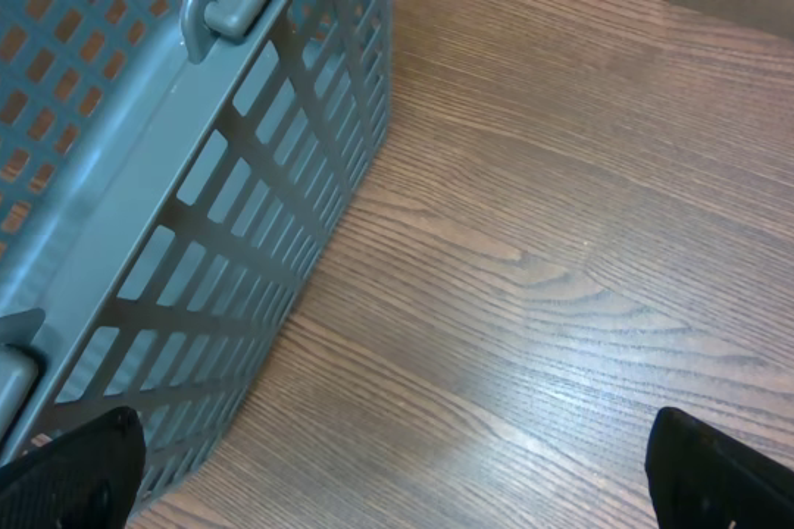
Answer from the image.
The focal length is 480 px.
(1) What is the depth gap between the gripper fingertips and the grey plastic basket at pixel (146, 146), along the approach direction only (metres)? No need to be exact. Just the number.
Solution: 0.06
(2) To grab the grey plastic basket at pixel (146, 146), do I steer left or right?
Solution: left
